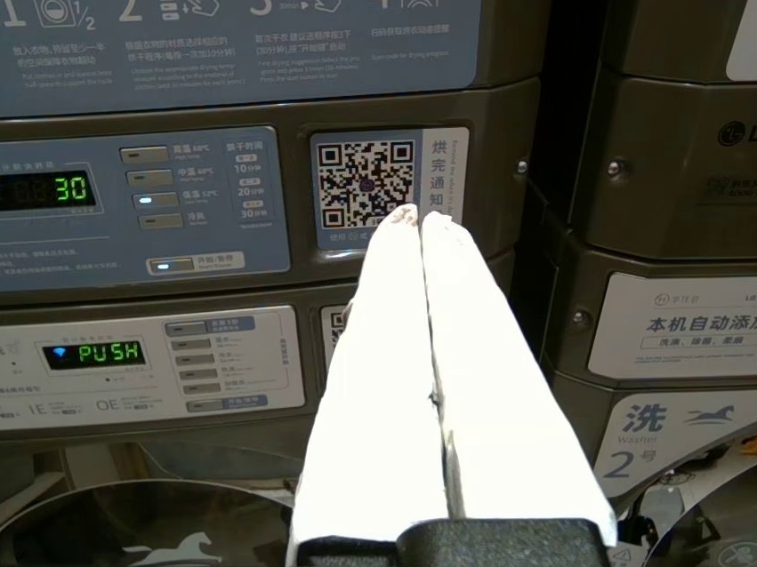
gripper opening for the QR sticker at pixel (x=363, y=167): 6.2 cm
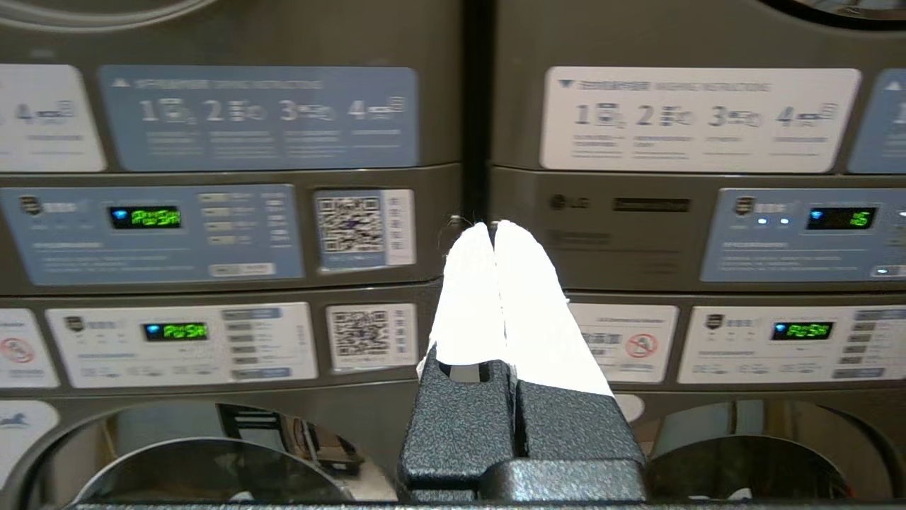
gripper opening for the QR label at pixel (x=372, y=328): 10.0 cm
